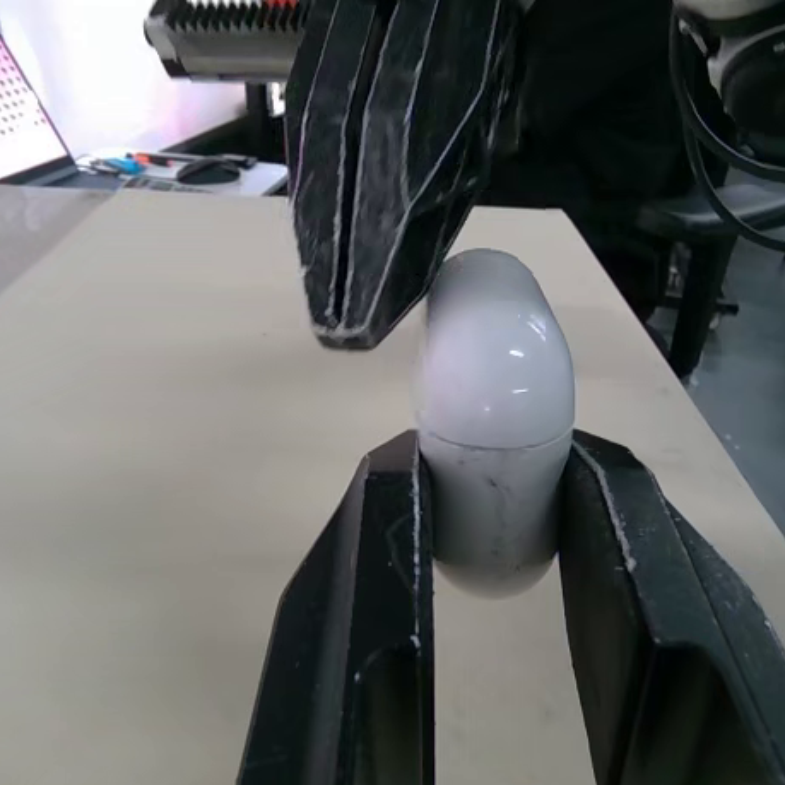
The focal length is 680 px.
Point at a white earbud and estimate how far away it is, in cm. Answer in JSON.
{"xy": [495, 368], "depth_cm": 7.6}
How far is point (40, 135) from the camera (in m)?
0.950
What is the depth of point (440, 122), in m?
0.086
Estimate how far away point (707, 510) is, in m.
0.273
